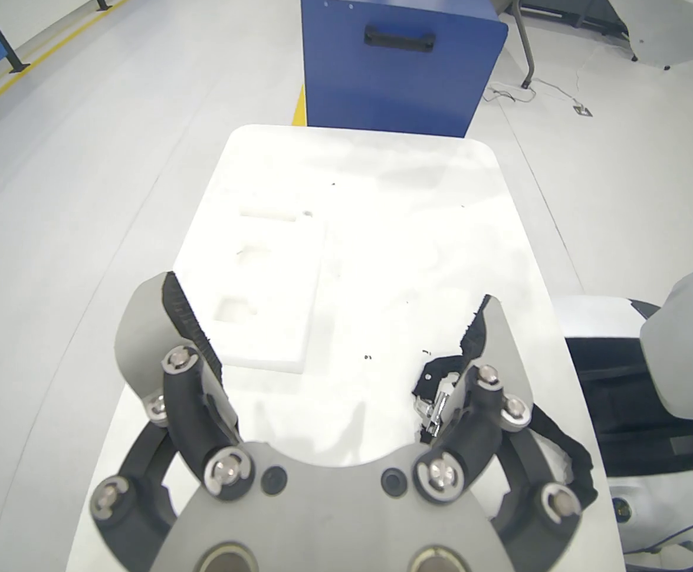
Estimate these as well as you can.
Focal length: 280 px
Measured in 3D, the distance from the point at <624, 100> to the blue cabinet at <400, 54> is 296.0 centimeters.
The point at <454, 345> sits 39.5 centimeters from the camera.
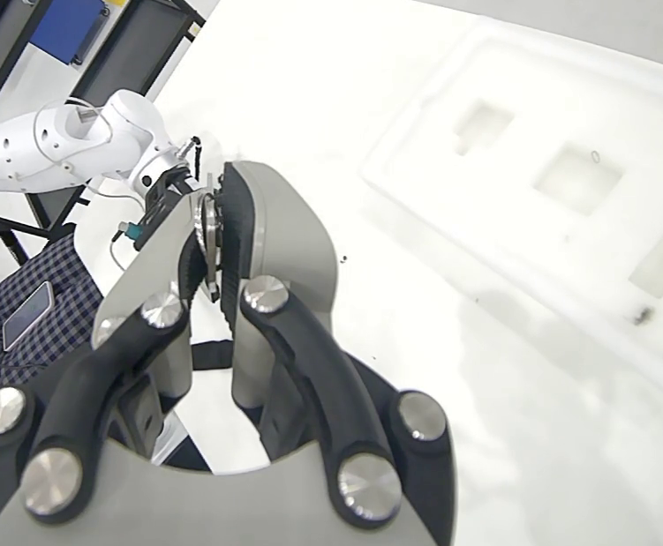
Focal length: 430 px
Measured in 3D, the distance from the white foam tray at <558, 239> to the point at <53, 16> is 234.0 centimeters.
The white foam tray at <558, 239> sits 39.5 centimeters from the camera.
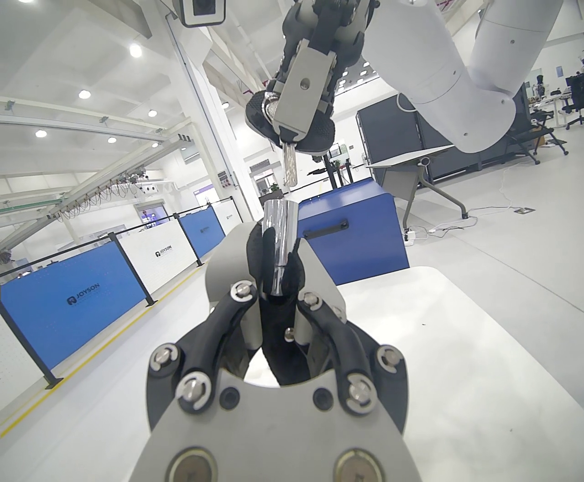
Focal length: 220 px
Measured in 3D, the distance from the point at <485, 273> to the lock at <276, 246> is 180.6 centimeters.
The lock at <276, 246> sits 11.7 centimeters from the camera.
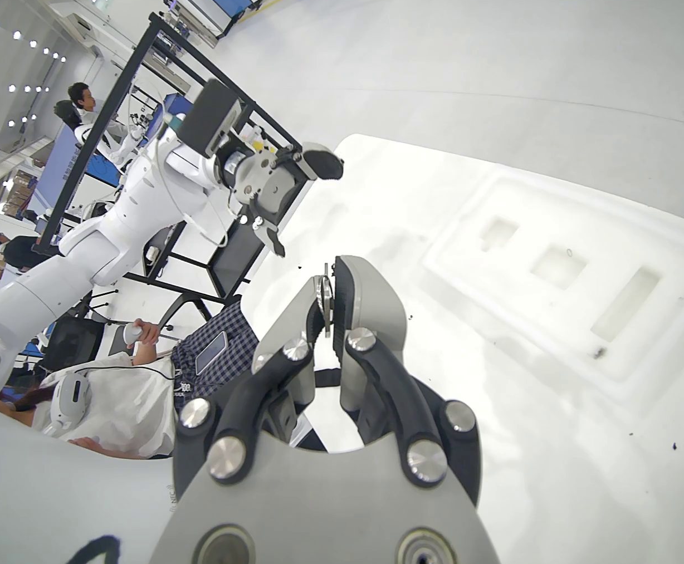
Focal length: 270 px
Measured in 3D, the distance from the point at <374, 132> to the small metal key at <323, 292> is 187.7 centimeters.
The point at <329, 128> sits 202.1 centimeters from the camera.
